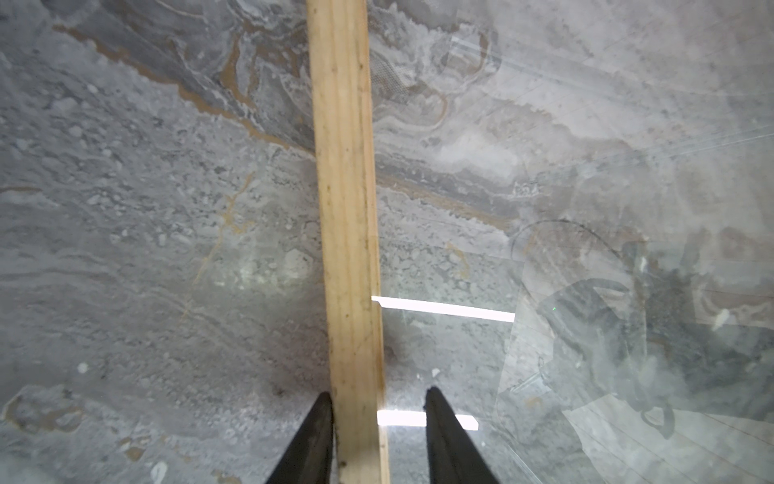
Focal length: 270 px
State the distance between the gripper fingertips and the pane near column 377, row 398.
0.009 metres

